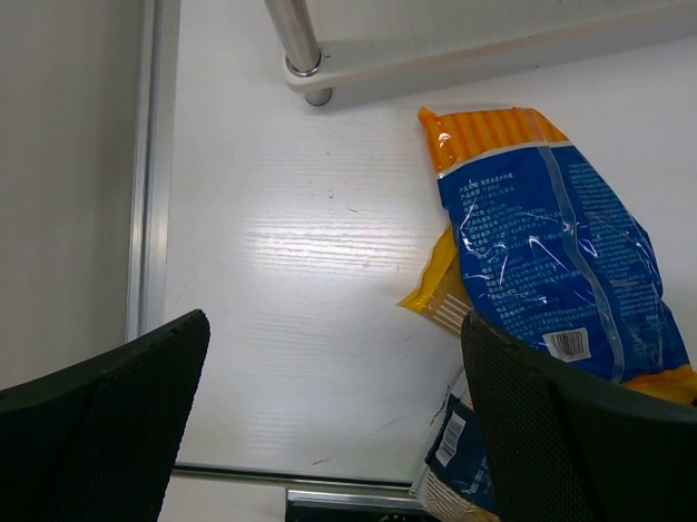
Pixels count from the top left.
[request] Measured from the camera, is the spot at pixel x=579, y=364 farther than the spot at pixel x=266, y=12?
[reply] nope
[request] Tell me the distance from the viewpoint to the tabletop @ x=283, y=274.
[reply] about 16.2 inches
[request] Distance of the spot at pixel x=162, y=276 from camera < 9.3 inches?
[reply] nope
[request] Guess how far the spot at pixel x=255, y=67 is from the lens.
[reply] about 16.6 inches
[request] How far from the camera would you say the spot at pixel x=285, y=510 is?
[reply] about 15.6 inches
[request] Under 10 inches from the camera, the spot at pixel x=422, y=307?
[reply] nope
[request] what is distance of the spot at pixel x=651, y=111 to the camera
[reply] about 15.3 inches
